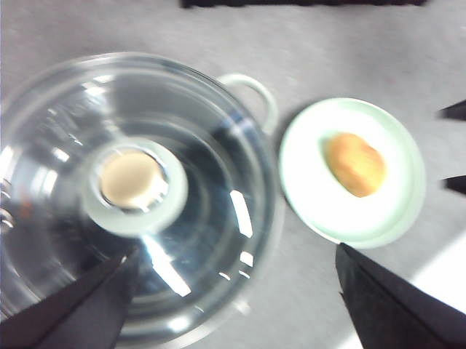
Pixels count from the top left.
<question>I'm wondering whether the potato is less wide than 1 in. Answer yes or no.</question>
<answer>No</answer>
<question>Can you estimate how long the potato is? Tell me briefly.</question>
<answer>Measured end to end, the potato is approximately 3.6 in.</answer>
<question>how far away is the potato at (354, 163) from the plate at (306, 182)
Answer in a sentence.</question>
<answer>The potato lies at a distance from the plate of about 2.7 in.</answer>
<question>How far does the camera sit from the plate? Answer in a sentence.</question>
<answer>The photo places the plate at a depth of 17.7 in.</answer>
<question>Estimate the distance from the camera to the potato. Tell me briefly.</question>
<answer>The camera is separated from the potato by 16.7 in.</answer>
